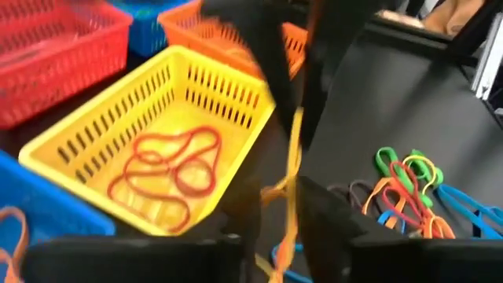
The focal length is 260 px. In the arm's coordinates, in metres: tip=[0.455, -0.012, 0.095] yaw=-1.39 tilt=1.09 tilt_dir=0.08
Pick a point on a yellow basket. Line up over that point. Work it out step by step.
Yellow basket: pixel (95, 149)
Where the gripper would land: (242, 260)
Error right in the image ≈ -0.118 m
Error up in the image ≈ 0.064 m
Image right, in the arm's axes = (cos(yaw), sin(yaw)) = (cos(-1.39), sin(-1.39)) = (0.180, -0.984)
Image up, in the arm's axes = (-sin(yaw), cos(yaw)) = (0.984, 0.180)
Move = error right × image right + error up × image up = -0.118 × (0.180, -0.984) + 0.064 × (0.984, 0.180) = (0.042, 0.128) m
Target = tip + move = (0.455, -0.012) + (0.042, 0.128) = (0.497, 0.116) m
Distance to move = √(0.042² + 0.128²) = 0.135 m
Lined up before moving (within 0.02 m)? 0.135 ≥ 0.02, so no
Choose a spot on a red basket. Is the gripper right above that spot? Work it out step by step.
Red basket: pixel (54, 54)
Where the gripper would land: (242, 260)
Error right in the image ≈ -0.166 m
Error up in the image ≈ 0.129 m
Image right, in the arm's axes = (cos(yaw), sin(yaw)) = (cos(-1.39), sin(-1.39)) = (0.180, -0.984)
Image up, in the arm's axes = (-sin(yaw), cos(yaw)) = (0.984, 0.180)
Move = error right × image right + error up × image up = -0.166 × (0.180, -0.984) + 0.129 × (0.984, 0.180) = (0.097, 0.187) m
Target = tip + move = (0.455, -0.012) + (0.097, 0.187) = (0.552, 0.175) m
Distance to move = √(0.097² + 0.187²) = 0.211 m
Lined up (within 0.02 m)? 0.211 ≥ 0.02, so no
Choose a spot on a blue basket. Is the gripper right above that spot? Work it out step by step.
Blue basket: pixel (145, 28)
Where the gripper would land: (242, 260)
Error right in the image ≈ -0.119 m
Error up in the image ≈ 0.212 m
Image right, in the arm's axes = (cos(yaw), sin(yaw)) = (cos(-1.39), sin(-1.39)) = (0.180, -0.984)
Image up, in the arm's axes = (-sin(yaw), cos(yaw)) = (0.984, 0.180)
Move = error right × image right + error up × image up = -0.119 × (0.180, -0.984) + 0.212 × (0.984, 0.180) = (0.187, 0.155) m
Target = tip + move = (0.455, -0.012) + (0.187, 0.155) = (0.642, 0.143) m
Distance to move = √(0.187² + 0.155²) = 0.243 m
Lined up (within 0.02 m)? 0.243 ≥ 0.02, so no
